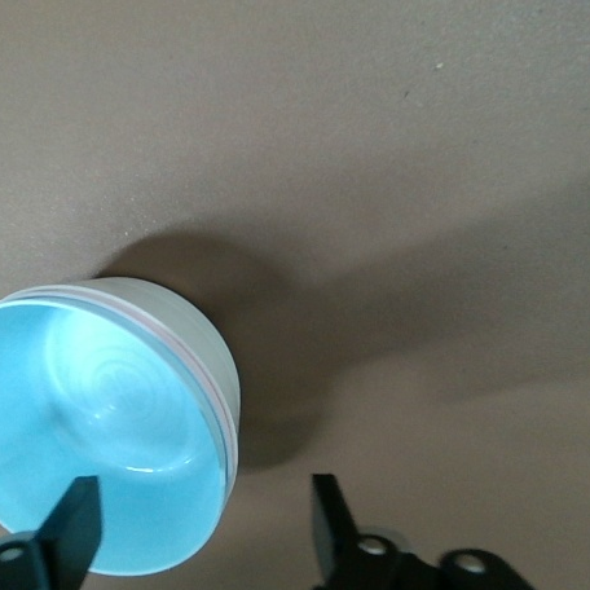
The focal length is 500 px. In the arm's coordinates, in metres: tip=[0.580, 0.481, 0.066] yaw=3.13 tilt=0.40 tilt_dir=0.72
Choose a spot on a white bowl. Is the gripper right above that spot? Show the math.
White bowl: at (188, 321)
Where the gripper would land: (222, 462)
Offset right in the image: about -0.020 m
Offset up in the image: about 0.044 m
Image right, in the arm's axes = (cos(yaw), sin(yaw)) = (cos(3.13), sin(3.13)) = (-1.000, 0.012)
Image up, in the arm's axes = (-sin(yaw), cos(yaw)) = (-0.012, -1.000)
Move = offset right * image right + offset up * image up = -0.020 * (-1.000, 0.012) + 0.044 * (-0.012, -1.000) = (0.019, -0.044) m
Target = tip + move = (0.580, 0.481) + (0.019, -0.044) = (0.599, 0.437) m
Distance to move = sqrt(0.019^2 + (-0.044)^2) = 0.048 m
Lined up (within 0.02 m)? 0.048 >= 0.02, so no
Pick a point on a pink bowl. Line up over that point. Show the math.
Pink bowl: at (190, 356)
Where the gripper would land: (222, 462)
Offset right in the image: about -0.009 m
Offset up in the image: about 0.042 m
Image right, in the arm's axes = (cos(yaw), sin(yaw)) = (cos(3.13), sin(3.13)) = (-1.000, 0.012)
Image up, in the arm's axes = (-sin(yaw), cos(yaw)) = (-0.012, -1.000)
Move = offset right * image right + offset up * image up = -0.009 * (-1.000, 0.012) + 0.042 * (-0.012, -1.000) = (0.008, -0.042) m
Target = tip + move = (0.580, 0.481) + (0.008, -0.042) = (0.588, 0.439) m
Distance to move = sqrt(0.008^2 + (-0.042)^2) = 0.043 m
Lined up before the move (within 0.02 m)? 0.043 >= 0.02, so no
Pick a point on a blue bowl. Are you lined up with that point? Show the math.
Blue bowl: at (80, 415)
Where the gripper would land: (222, 462)
Offset right in the image: about -0.078 m
Offset up in the image: about -0.012 m (measured parallel to the ground, though from here the point appears above the landing spot)
Image right, in the arm's axes = (cos(yaw), sin(yaw)) = (cos(3.13), sin(3.13)) = (-1.000, 0.012)
Image up, in the arm's axes = (-sin(yaw), cos(yaw)) = (-0.012, -1.000)
Move = offset right * image right + offset up * image up = -0.078 * (-1.000, 0.012) + (-0.012) * (-0.012, -1.000) = (0.078, 0.011) m
Target = tip + move = (0.580, 0.481) + (0.078, 0.011) = (0.658, 0.492) m
Distance to move = sqrt(0.078^2 + 0.011^2) = 0.079 m
Lined up (within 0.02 m)? 0.079 >= 0.02, so no
